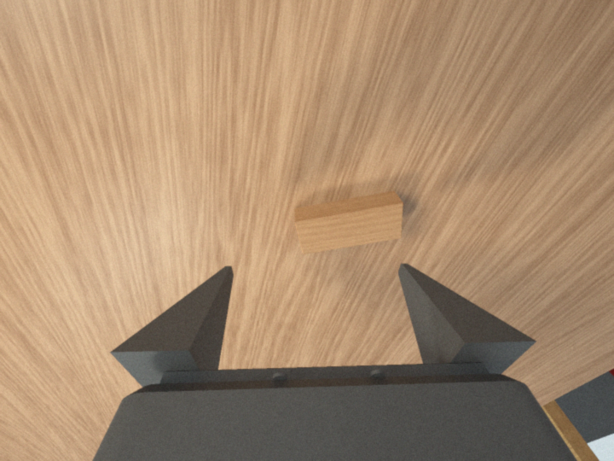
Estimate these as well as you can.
Which is nearer to the camera, would you say: the spot at pixel x=78, y=20 or the spot at pixel x=314, y=327? Answer: The spot at pixel x=78, y=20
Which is nearer to the camera, would you say: the spot at pixel x=14, y=37 or the spot at pixel x=516, y=440? Answer: The spot at pixel x=516, y=440
Which is nearer to the camera, would you say: the spot at pixel x=20, y=141 or the spot at pixel x=530, y=190? Answer: The spot at pixel x=20, y=141
Depth reading at the block at x=350, y=222, in centimetres? Answer: 15.3 cm
